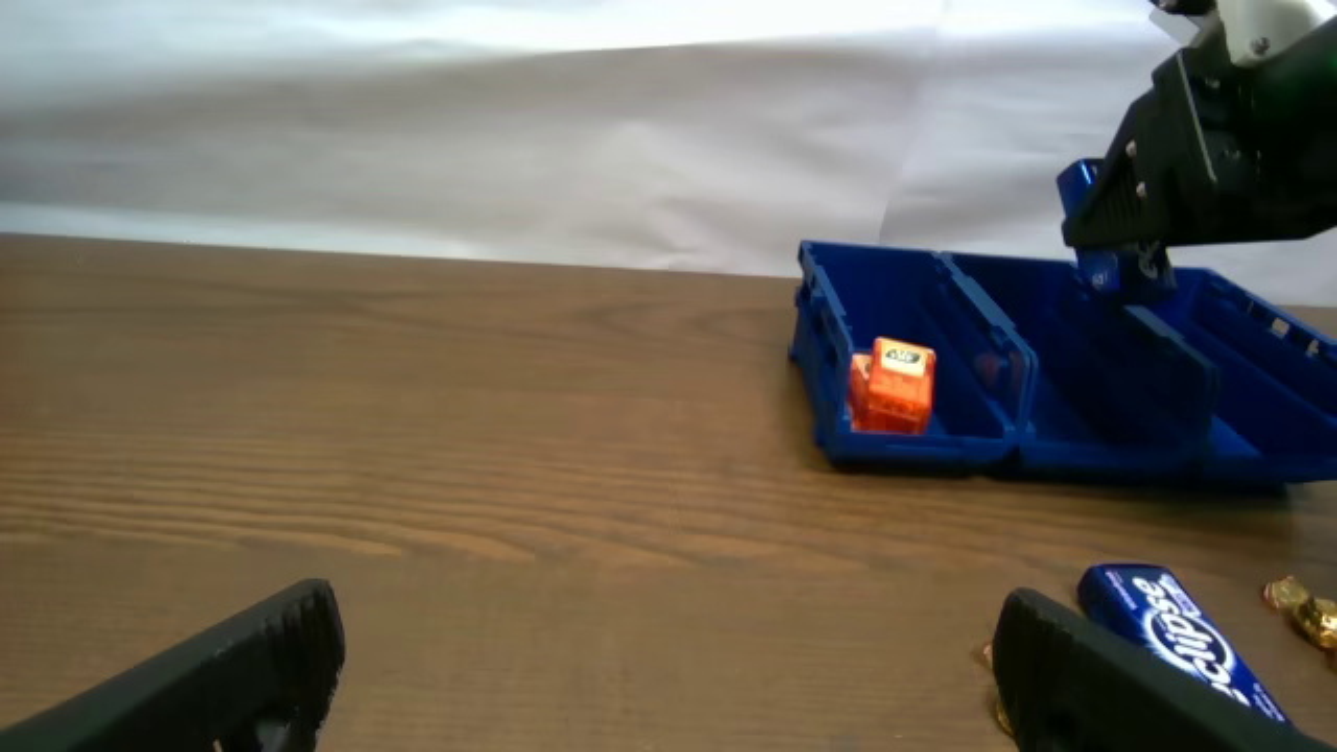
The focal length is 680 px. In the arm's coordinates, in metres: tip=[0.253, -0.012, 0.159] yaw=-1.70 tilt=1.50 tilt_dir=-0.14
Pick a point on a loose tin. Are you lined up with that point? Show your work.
Loose tin: at (1170, 636)
Going straight down, the gripper lands: below the picture
Gap right in the picture ≈ 0.216 m
Gap up in the picture ≈ 0.132 m
Picture right, in the arm's axes = (cos(yaw), sin(yaw)) = (cos(-1.70), sin(-1.70)) = (-0.129, -0.992)
Picture up, in the arm's axes = (-sin(yaw), cos(yaw)) = (0.992, -0.129)
Move = gap right * picture right + gap up * picture up = 0.216 * (-0.129, -0.992) + 0.132 * (0.992, -0.129) = (0.103, -0.231) m
New position = tip + move = (0.253, -0.012) + (0.103, -0.231) = (0.356, -0.243) m
Distance to move = sqrt(0.103^2 + (-0.231)^2) = 0.253 m
Lined up (within 0.02 m)? 0.253 >= 0.02, so no
